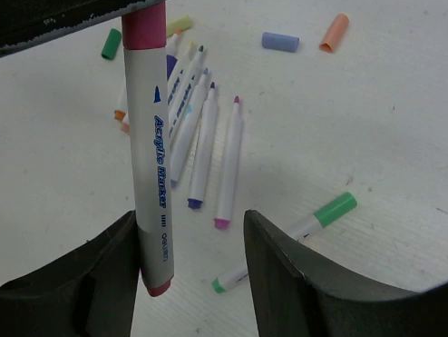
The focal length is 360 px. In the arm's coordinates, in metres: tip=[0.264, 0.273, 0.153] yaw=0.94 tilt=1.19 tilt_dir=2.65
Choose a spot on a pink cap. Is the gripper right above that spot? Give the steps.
Pink cap: pixel (145, 24)
Spot straight below the gripper: (192, 205)
Gap right in the picture ~ 0.009 m (measured in the arm's xy plane; from this camera angle, the point appears left of the landing spot)
Gap up in the picture ~ 0.036 m
Picture right, in the arm's axes = (cos(yaw), sin(yaw)) = (cos(0.94), sin(0.94)) = (0.590, 0.808)
Picture up, in the arm's axes = (-sin(yaw), cos(yaw)) = (-0.808, 0.590)
Move = gap right * picture right + gap up * picture up = 0.009 * (0.590, 0.808) + 0.036 * (-0.808, 0.590) = (-0.024, 0.029) m
New position = tip + move = (0.264, 0.273) + (-0.024, 0.029) = (0.240, 0.302) m
Length of the move = sqrt((-0.024)**2 + 0.029**2) = 0.038 m
Lined up (within 0.02 m)? 0.038 >= 0.02, so no
